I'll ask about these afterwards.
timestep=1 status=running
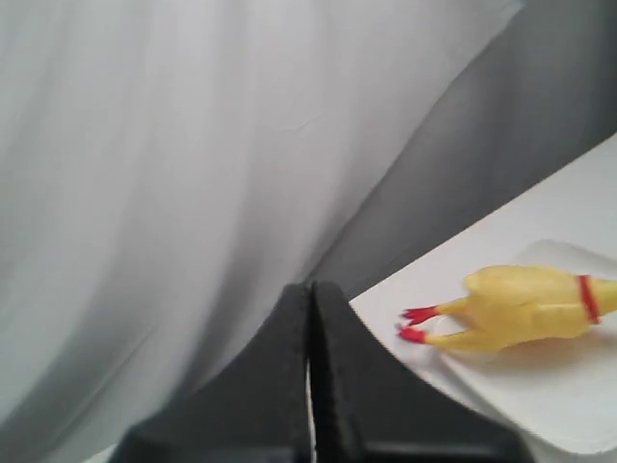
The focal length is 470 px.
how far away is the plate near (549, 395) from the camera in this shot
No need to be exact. 0.49 m
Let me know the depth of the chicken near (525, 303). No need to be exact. 0.49 m
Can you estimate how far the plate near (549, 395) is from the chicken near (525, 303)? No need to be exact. 0.10 m
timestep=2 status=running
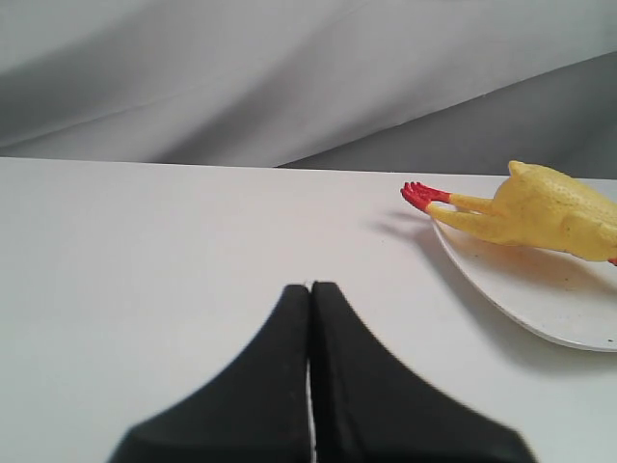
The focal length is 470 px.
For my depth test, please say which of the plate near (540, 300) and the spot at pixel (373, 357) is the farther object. The plate near (540, 300)
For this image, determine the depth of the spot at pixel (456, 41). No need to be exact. 0.83 m
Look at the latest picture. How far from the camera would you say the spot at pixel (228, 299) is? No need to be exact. 0.43 m
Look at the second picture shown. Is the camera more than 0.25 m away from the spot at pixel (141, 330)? Yes
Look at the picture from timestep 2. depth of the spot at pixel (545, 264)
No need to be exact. 0.50 m
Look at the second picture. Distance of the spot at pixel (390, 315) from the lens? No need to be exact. 0.42 m
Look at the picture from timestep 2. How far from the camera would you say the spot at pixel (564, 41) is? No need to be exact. 0.83 m
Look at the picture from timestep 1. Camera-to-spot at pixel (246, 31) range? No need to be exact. 0.77 m
